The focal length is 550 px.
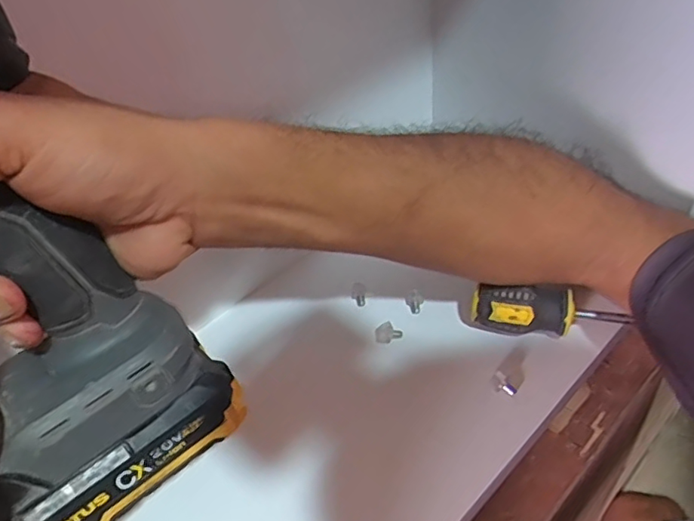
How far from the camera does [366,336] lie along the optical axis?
0.360m

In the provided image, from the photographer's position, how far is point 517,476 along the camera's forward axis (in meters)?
0.318

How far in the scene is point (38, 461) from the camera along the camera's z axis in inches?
8.06

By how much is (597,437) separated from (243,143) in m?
0.272

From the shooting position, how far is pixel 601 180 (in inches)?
11.78

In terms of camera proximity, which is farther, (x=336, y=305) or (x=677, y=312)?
(x=336, y=305)

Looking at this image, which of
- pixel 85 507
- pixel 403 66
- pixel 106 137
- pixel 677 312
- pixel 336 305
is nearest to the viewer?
pixel 106 137

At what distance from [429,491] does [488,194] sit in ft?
0.614

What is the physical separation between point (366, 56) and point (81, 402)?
38.5 cm

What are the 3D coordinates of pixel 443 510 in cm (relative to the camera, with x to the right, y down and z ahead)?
(5.9, 15.1, 33.1)

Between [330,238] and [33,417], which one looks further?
[330,238]

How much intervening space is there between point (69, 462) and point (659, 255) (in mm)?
291

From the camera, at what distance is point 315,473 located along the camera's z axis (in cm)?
28.2

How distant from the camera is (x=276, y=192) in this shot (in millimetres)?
232

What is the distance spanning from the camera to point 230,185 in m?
0.223

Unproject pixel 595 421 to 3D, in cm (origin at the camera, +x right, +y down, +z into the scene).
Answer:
(15.4, 10.0, 33.9)

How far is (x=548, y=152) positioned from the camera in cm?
29.1

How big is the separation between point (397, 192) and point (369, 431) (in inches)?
6.55

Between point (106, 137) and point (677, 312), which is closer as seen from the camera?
point (106, 137)

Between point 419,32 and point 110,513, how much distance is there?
0.369 m

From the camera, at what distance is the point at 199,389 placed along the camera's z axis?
0.238 m

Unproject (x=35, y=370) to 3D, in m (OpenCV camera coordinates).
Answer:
(-0.128, 0.045, 0.225)

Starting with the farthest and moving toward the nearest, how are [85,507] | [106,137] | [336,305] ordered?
[336,305], [85,507], [106,137]
